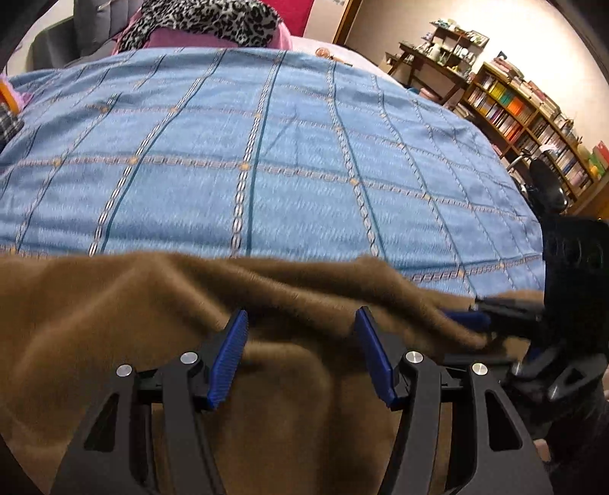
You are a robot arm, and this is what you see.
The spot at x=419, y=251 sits 24 centimetres from the camera.
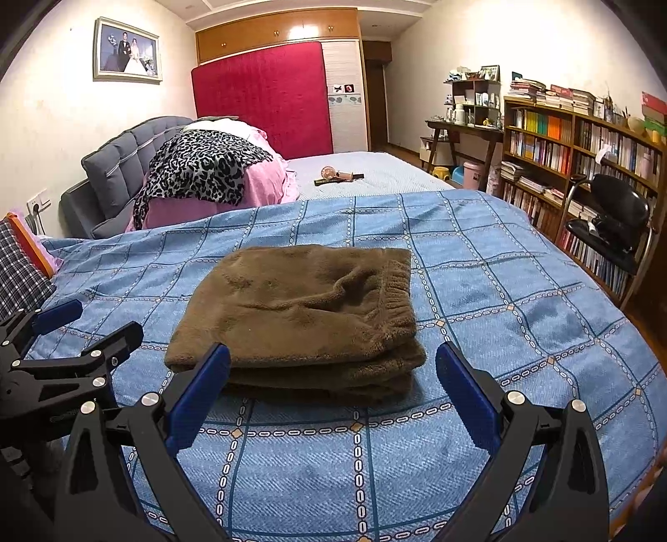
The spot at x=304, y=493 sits 17 centimetres from the camera.
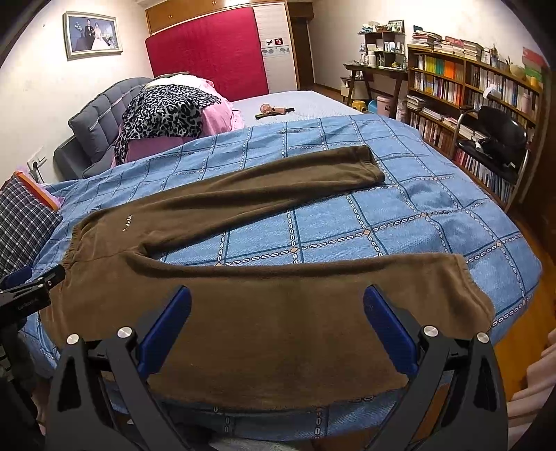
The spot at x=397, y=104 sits 204 centimetres from the camera.
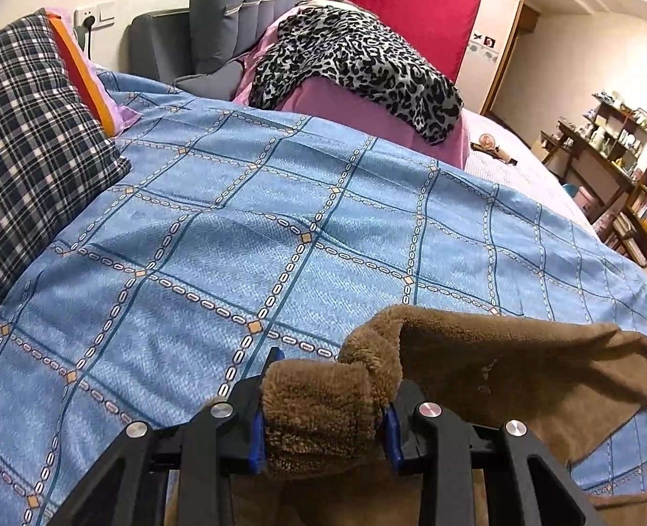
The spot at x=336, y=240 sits 35 centimetres from the camera.
